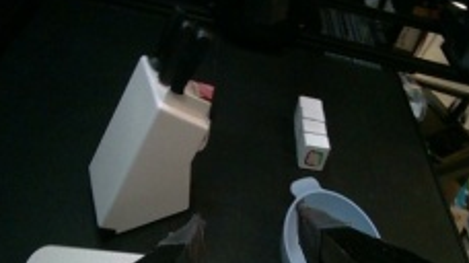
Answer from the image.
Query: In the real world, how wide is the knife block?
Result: 0.105 meters
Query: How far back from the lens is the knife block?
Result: 0.334 meters
